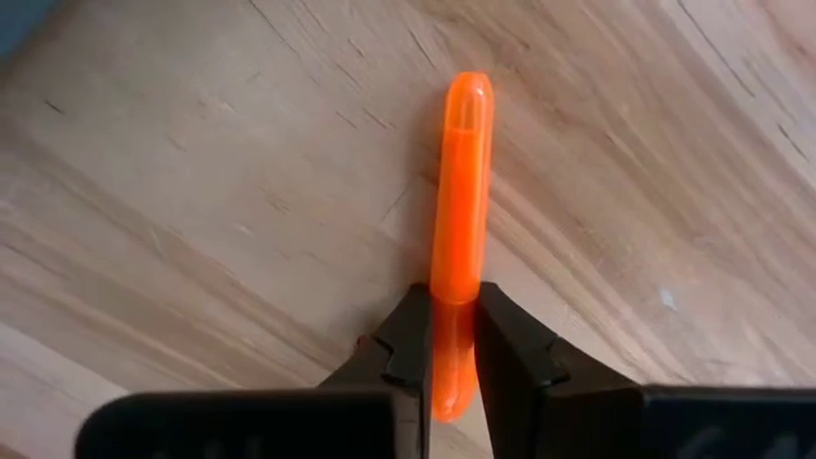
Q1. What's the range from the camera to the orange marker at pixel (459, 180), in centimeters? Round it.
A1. Roughly 9cm from the viewpoint.

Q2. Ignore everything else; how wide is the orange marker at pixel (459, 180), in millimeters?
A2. It measures about 12mm.

